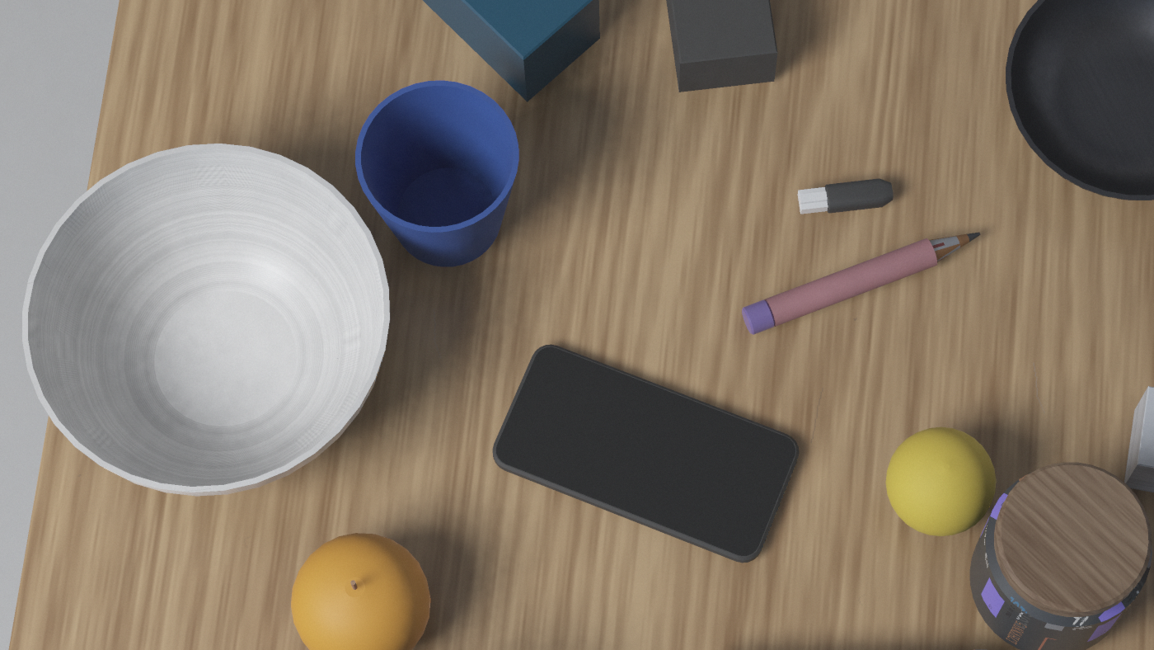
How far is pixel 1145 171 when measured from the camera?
1.53m

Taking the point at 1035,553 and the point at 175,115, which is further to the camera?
the point at 175,115

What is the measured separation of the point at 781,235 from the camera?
1.53 meters

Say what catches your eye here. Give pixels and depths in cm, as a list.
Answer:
- marker [851,282]: 150.0 cm
- bowl [206,319]: 151.2 cm

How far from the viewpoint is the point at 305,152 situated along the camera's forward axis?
154.7 centimetres

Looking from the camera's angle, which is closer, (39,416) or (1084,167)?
(1084,167)

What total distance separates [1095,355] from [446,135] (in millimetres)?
370

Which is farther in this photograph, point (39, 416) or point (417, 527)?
point (39, 416)

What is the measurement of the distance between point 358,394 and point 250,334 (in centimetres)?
9.0

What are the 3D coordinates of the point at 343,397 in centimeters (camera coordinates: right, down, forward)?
(-12.3, 3.8, 147.1)

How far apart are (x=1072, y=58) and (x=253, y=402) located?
1.612 feet

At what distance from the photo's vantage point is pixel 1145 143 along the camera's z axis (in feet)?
5.04

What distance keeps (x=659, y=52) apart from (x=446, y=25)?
12.1 cm

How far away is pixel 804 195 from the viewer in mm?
1521

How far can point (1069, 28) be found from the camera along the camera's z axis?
155.0 cm

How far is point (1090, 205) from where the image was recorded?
5.014ft

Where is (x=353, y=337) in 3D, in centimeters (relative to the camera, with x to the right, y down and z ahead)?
(-11.9, 0.7, 148.4)

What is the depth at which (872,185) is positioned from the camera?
152.1 cm
